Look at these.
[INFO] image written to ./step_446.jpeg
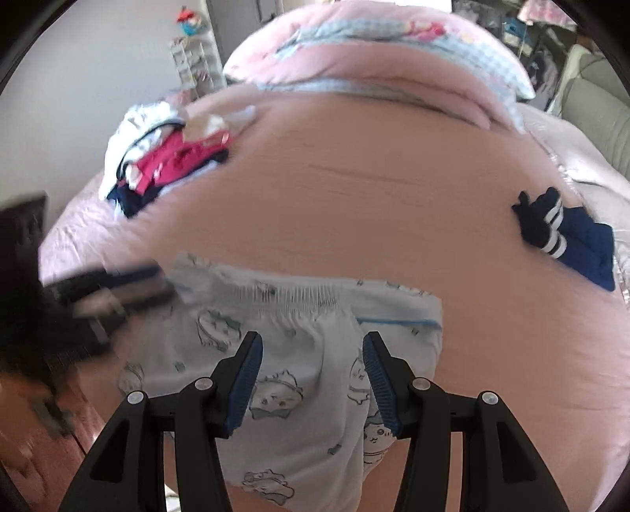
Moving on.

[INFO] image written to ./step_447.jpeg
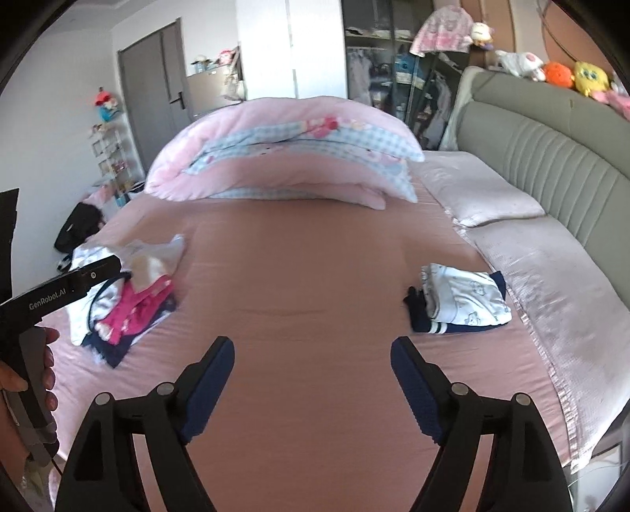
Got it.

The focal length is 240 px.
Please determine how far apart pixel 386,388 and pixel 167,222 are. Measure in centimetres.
85.0
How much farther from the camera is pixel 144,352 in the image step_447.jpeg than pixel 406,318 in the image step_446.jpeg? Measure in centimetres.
22.5
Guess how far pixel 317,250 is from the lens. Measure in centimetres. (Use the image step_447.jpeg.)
56.9
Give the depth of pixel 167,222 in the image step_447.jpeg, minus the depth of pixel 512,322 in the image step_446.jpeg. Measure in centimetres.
59.8
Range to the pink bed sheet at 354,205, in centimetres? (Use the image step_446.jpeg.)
26.2
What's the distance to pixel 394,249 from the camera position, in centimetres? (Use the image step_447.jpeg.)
55.1
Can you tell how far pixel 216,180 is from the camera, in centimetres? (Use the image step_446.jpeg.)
34.0
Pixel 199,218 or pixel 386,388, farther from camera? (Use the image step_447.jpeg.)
pixel 199,218
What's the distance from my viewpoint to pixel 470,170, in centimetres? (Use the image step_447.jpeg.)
77.4
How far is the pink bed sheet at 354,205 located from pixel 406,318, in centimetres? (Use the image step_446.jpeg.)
14.9
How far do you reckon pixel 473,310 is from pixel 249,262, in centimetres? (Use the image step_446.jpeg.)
20.8
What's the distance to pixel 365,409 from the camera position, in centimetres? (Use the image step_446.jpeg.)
12.6
